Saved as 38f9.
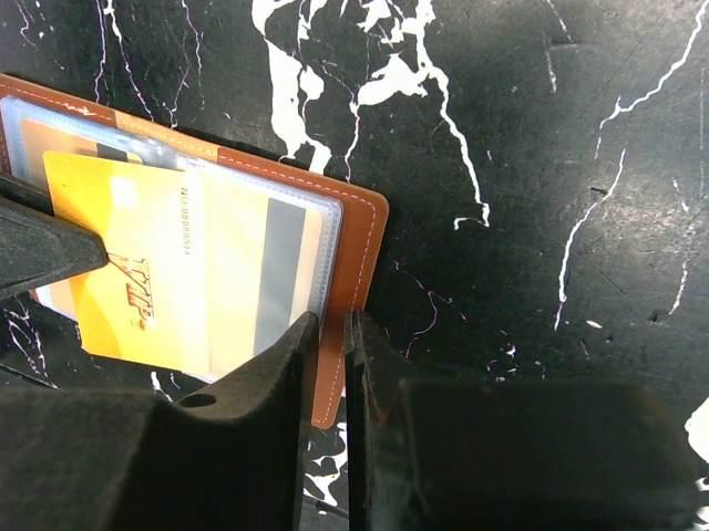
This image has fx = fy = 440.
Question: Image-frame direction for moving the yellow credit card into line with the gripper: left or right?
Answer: Right

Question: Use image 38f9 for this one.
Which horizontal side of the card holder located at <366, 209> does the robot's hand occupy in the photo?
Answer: Left

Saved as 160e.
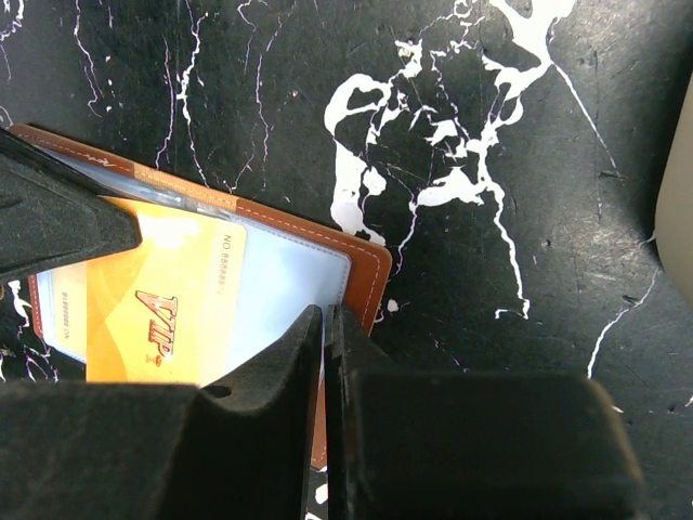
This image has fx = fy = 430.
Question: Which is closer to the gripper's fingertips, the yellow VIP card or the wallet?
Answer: The wallet

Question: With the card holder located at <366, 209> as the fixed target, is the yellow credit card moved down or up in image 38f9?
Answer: Up

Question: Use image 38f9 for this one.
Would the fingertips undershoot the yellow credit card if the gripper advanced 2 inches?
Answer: No

